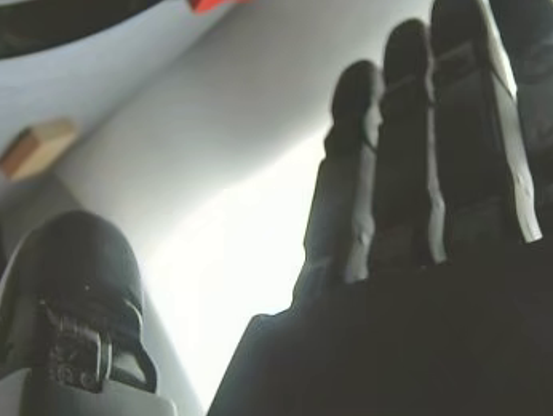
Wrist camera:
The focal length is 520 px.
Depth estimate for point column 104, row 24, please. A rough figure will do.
Roughly 0.24 m.
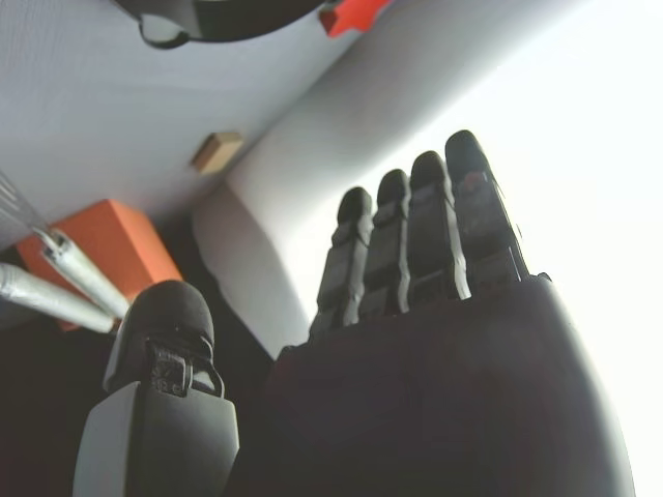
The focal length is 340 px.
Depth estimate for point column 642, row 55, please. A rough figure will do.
Roughly 0.24 m.
